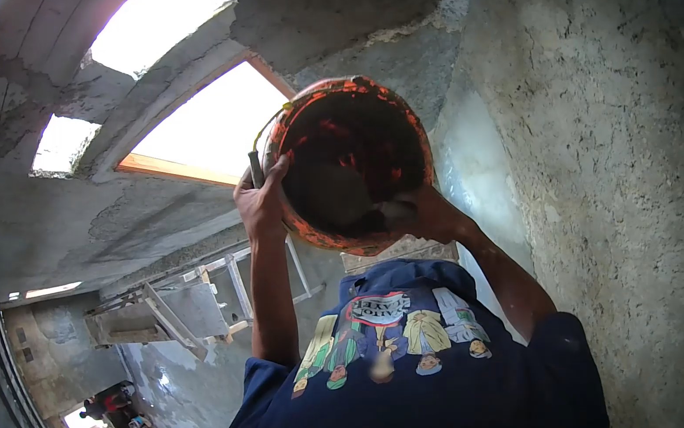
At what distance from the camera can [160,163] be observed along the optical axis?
1.012 m

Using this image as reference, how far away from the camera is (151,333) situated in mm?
1307

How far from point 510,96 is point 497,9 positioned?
11.19 inches

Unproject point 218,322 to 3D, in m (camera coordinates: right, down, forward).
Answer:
(-0.678, 0.584, 1.281)

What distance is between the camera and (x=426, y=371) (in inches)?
8.32

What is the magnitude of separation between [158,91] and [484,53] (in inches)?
40.15

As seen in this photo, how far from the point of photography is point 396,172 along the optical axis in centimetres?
53.6

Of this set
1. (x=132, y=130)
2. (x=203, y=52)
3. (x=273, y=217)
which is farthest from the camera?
(x=132, y=130)

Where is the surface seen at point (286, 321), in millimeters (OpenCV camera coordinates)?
(-85, 162, 381)

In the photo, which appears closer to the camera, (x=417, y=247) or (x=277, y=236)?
(x=277, y=236)

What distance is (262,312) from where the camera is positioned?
0.365 m

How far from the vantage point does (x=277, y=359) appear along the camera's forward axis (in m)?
0.366

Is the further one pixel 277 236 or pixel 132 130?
pixel 132 130

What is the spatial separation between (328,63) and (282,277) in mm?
723

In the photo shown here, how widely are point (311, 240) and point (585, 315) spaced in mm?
763

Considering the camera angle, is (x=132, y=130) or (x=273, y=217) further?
(x=132, y=130)

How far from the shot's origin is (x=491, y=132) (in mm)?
922

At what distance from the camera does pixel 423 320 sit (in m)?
0.298

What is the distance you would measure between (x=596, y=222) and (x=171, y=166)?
1.580 meters

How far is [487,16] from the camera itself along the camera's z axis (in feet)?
1.764

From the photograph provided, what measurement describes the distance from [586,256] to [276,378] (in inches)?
29.28

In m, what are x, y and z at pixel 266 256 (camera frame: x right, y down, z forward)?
(-0.101, 0.056, 0.347)

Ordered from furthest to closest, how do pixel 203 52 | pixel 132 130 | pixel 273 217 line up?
pixel 132 130 → pixel 203 52 → pixel 273 217
